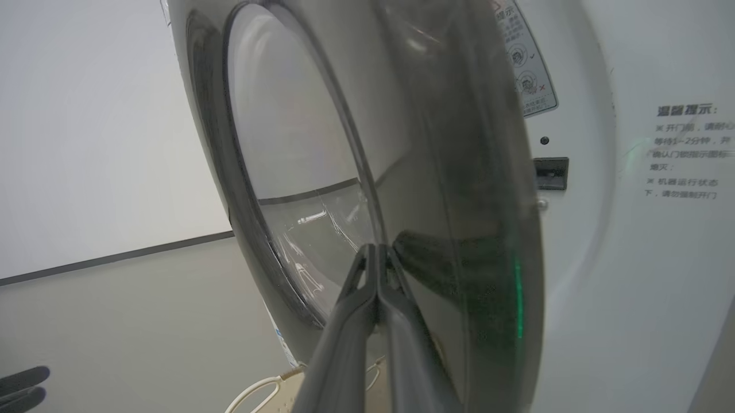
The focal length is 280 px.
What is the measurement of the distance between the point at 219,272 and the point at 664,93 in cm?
123.3

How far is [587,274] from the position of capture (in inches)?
6.18

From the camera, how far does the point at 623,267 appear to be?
0.452 ft

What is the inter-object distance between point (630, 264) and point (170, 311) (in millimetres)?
1106

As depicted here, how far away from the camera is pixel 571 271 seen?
16.5 cm

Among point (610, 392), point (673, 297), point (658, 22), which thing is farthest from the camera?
point (610, 392)

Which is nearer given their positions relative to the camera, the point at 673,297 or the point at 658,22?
the point at 658,22

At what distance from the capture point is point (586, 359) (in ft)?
0.54

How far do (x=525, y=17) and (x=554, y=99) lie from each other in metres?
0.04

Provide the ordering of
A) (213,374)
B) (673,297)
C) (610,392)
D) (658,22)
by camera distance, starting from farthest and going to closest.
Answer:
(213,374) → (610,392) → (673,297) → (658,22)

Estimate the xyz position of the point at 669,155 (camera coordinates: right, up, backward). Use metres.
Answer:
(0.124, 0.021, -0.111)

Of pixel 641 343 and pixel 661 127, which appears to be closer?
pixel 661 127

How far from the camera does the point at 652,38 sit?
102 mm

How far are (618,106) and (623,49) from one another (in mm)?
24

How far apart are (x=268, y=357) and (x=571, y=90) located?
2.447ft

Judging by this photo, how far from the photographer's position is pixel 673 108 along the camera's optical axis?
0.10 m

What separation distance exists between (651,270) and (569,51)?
11.1 centimetres

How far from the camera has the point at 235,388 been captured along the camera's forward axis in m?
0.59

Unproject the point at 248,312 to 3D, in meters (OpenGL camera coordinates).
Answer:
(-0.348, -0.314, -0.817)

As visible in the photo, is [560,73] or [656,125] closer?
[656,125]

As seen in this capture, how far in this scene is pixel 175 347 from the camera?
72.4cm

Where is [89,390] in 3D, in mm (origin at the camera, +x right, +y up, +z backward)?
(-652, -434, -615)

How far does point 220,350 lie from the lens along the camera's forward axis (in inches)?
27.41
